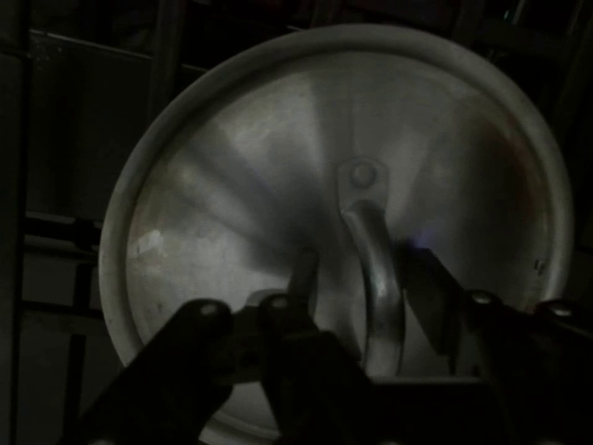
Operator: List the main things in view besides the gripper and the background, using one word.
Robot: lid
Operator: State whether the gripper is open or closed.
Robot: open, around the handle
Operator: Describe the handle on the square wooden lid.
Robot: The lid is actually round and metal, and its handle is a curved metal bar.
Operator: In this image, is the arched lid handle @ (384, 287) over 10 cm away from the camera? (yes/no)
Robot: yes
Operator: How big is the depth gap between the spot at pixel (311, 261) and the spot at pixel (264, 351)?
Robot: 4.8 cm
